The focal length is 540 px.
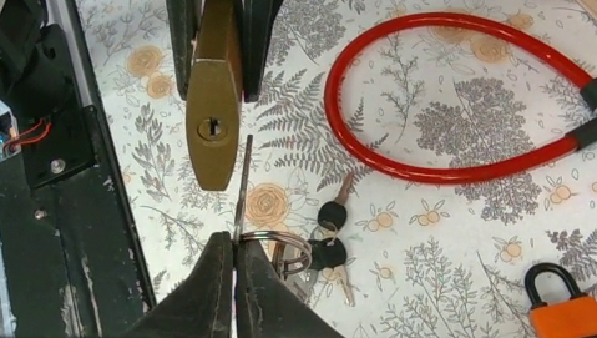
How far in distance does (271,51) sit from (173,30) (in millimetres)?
366

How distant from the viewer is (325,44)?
20.60 inches

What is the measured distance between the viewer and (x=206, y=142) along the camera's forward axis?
0.168 m

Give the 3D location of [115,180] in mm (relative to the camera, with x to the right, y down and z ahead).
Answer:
(-173, 10, 493)

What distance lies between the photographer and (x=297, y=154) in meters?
0.476

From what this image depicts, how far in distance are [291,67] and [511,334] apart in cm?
29.2

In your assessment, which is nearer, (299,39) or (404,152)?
(404,152)

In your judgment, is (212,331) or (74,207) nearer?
(212,331)

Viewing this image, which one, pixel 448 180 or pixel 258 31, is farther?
pixel 448 180

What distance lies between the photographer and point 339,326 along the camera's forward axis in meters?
0.406

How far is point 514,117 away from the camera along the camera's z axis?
46.0 centimetres

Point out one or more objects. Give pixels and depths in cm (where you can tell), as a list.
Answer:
- red cable lock (454,175)
- key (242,187)
- keyhole (211,130): 16.7 cm

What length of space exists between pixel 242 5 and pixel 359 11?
376mm

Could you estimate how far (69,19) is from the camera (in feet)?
1.946

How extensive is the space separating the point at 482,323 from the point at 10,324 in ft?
1.259

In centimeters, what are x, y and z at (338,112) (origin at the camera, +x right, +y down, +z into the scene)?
(3.3, -4.9, 47.7)

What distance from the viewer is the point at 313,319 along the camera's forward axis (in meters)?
0.087

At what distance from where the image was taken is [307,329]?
0.271 feet
